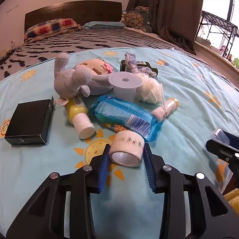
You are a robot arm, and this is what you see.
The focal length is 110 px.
[request] Width across the white tape roll seen at 127,150, please.
[reply] 32 mm
[request] What distance separates the white spool seen at 124,86 from the camera?
[reply] 145 mm
[request] What's the depth of the blue wipes pack seen at 125,116 in this frame?
[reply] 136 mm
[request] Is the white tape roll seen at 127,150 or the blue bedspread seen at 192,95 the nearer one?
[reply] the white tape roll
[request] I'd like to know the distance between the white spool seen at 124,86 and the blue wipes pack seen at 125,116.
[reply] 40 mm
